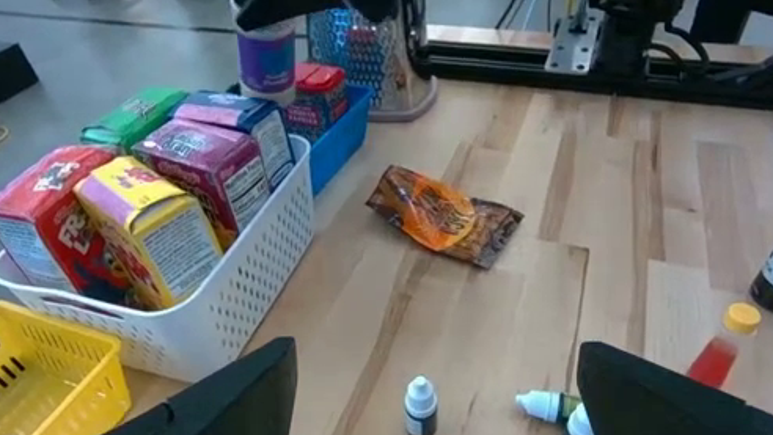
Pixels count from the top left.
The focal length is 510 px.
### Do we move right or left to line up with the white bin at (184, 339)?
Left.

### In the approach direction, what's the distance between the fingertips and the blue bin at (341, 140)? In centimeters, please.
Roughly 42 cm.

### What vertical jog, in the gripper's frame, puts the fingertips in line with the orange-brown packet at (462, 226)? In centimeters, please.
Down by 6 cm.

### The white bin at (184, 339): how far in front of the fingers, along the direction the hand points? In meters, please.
Roughly 0.17 m.

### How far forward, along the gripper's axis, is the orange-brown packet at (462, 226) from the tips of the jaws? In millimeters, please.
Roughly 320 mm.

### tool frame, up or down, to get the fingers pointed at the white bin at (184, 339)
Down.

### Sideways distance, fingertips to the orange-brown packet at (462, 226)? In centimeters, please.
Right by 5 cm.

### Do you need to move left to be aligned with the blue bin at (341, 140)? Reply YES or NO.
YES.

